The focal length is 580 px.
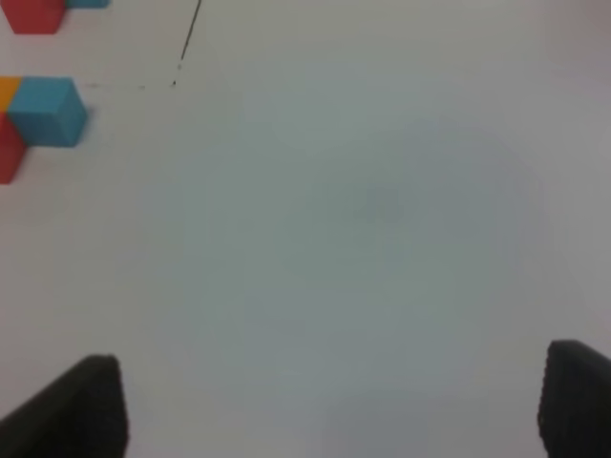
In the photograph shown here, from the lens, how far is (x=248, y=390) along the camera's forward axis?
0.35 metres

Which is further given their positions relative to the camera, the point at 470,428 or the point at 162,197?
the point at 162,197

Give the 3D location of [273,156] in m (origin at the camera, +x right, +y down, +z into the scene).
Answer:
(-0.027, -0.059, 0.467)

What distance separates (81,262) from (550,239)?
33.2 centimetres

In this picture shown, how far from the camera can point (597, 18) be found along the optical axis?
575 mm

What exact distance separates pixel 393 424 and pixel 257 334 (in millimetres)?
101

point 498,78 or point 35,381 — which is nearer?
point 35,381

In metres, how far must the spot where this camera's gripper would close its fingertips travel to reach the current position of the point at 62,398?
0.05

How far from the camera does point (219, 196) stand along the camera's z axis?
443 mm

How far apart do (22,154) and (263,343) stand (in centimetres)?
25.2

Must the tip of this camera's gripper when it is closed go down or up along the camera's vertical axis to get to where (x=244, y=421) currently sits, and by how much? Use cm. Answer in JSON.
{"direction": "down", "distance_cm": 8.3}

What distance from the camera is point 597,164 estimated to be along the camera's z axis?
1.518ft

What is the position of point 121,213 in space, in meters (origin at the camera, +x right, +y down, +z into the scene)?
(-0.138, -0.012, 0.433)

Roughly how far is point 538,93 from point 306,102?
0.20m

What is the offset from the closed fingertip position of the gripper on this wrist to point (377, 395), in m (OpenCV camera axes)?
(0.040, 0.070, 0.233)

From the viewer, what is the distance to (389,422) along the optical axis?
344 mm

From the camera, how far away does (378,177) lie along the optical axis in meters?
0.45

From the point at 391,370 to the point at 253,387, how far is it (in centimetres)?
8.6

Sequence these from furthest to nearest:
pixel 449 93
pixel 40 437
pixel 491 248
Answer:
pixel 449 93 > pixel 491 248 > pixel 40 437

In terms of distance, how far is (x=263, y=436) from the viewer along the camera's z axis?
0.34m

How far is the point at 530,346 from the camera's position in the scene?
0.37 metres

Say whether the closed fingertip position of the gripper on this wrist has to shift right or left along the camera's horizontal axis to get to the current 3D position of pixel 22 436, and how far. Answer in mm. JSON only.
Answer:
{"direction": "left", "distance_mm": 45}

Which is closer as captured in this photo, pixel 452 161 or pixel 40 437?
pixel 40 437

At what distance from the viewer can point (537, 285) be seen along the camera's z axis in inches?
15.66

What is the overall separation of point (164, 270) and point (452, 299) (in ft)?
0.65

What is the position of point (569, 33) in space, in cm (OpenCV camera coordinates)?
(24.9, -18.7, 56.0)

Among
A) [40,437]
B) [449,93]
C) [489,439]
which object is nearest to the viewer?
[40,437]
